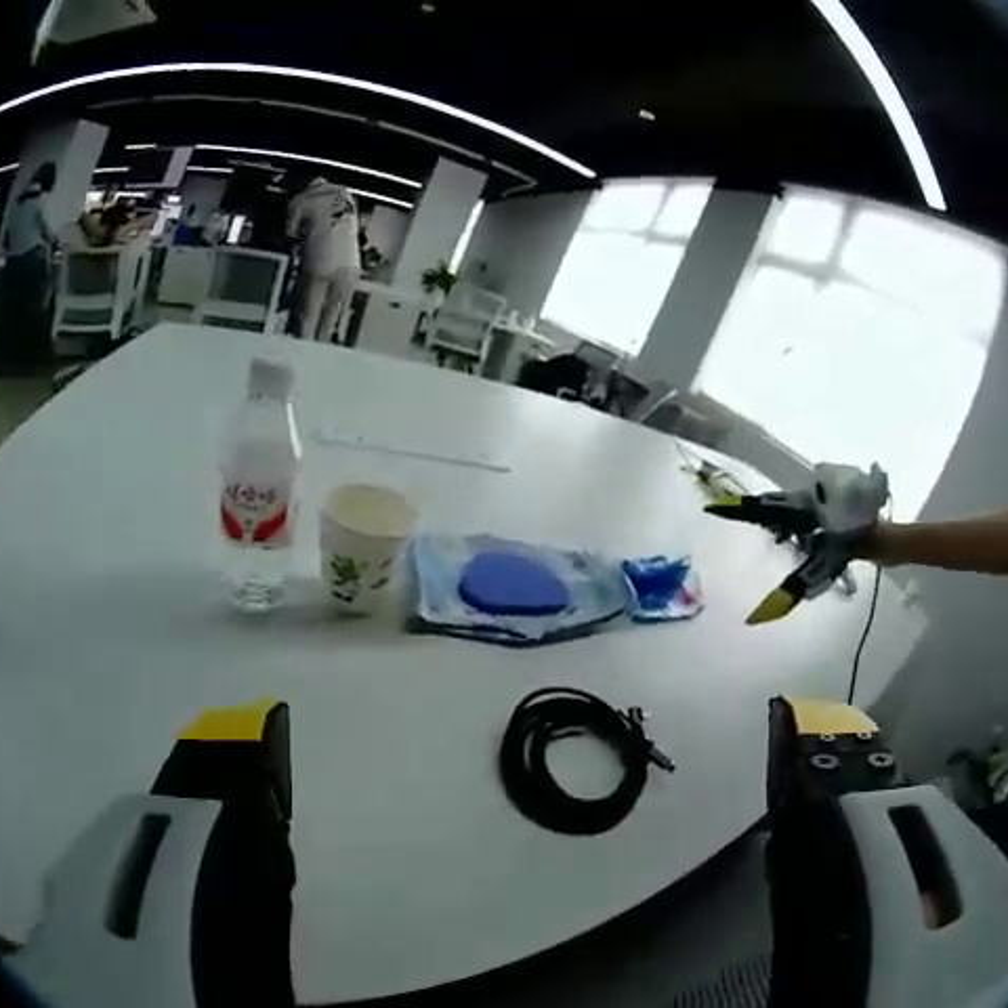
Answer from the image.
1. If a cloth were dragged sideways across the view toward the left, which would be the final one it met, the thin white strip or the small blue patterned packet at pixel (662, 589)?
The thin white strip
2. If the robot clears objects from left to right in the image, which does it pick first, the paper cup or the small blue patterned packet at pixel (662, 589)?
The paper cup
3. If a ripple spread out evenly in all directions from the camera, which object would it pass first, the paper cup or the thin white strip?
The paper cup
